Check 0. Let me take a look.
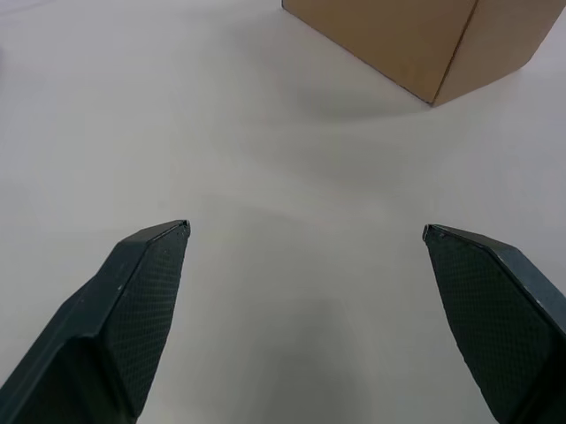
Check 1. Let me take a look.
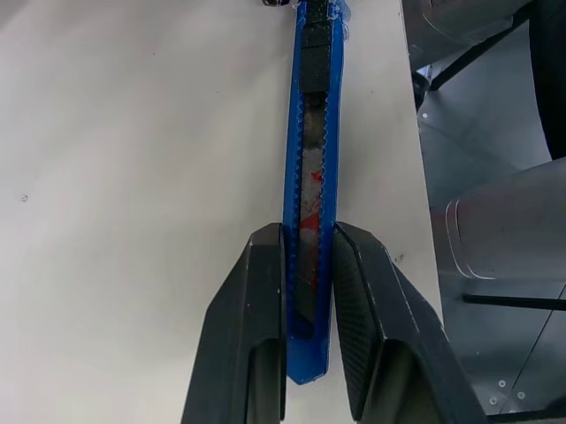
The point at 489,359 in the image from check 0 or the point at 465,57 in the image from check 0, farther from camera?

the point at 465,57 in the image from check 0

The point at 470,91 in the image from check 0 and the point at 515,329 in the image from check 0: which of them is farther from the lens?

the point at 470,91 in the image from check 0

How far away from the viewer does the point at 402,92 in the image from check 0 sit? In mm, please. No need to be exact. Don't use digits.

two hundred eight millimetres

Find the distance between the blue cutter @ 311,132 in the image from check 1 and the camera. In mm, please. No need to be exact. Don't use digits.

one hundred one millimetres

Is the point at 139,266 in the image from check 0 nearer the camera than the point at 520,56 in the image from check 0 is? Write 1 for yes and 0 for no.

1

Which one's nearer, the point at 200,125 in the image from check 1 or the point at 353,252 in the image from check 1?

the point at 353,252 in the image from check 1

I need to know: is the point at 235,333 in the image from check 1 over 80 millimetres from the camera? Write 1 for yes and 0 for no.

0

